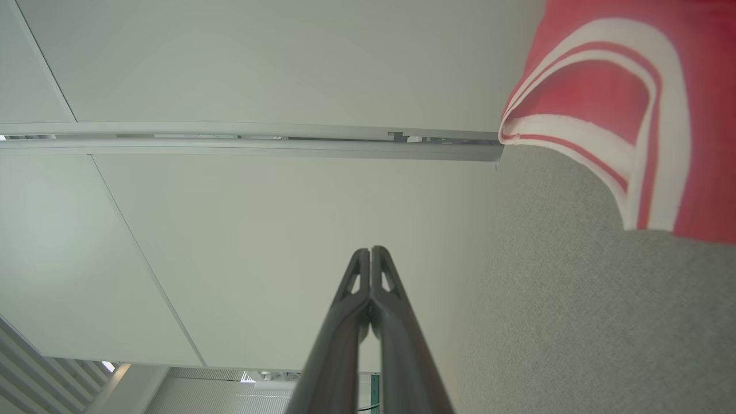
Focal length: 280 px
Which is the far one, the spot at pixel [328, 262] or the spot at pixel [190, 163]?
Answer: the spot at pixel [328, 262]
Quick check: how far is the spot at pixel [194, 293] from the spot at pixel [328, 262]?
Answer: 20.3 inches
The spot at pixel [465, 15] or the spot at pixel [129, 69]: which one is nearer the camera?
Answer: the spot at pixel [465, 15]
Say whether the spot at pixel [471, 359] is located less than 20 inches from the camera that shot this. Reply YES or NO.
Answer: YES
